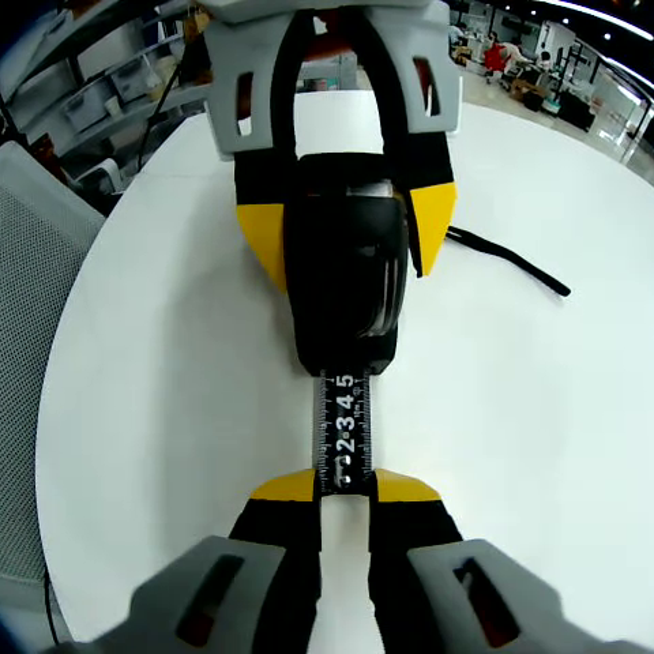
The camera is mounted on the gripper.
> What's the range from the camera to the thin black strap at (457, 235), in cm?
About 18.3 cm.
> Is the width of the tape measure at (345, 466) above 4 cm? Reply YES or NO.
NO.
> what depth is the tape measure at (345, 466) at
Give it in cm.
About 11.5 cm.
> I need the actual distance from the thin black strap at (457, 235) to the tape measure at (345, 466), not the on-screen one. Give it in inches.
About 6.5 in.
